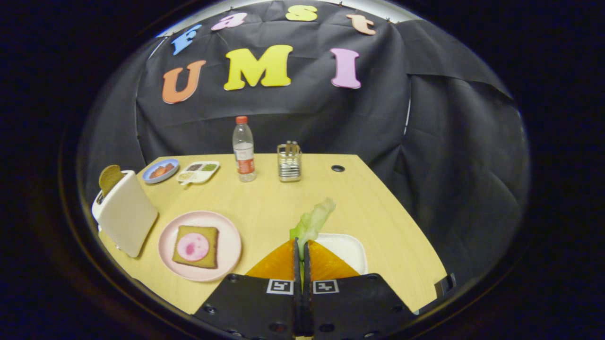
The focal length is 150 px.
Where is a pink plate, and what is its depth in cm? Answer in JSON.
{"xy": [226, 229], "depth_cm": 27.2}
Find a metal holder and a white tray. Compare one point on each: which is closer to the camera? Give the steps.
Metal holder: pixel (289, 162), depth ≈ 48.7 cm
White tray: pixel (350, 249), depth ≈ 25.5 cm
Compare the depths: 25.5 < 48.7
Closer to the camera: white tray
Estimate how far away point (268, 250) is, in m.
0.257
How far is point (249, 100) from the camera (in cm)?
65.5
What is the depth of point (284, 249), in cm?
11.7
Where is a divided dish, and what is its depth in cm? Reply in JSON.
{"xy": [198, 172], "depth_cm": 48.5}
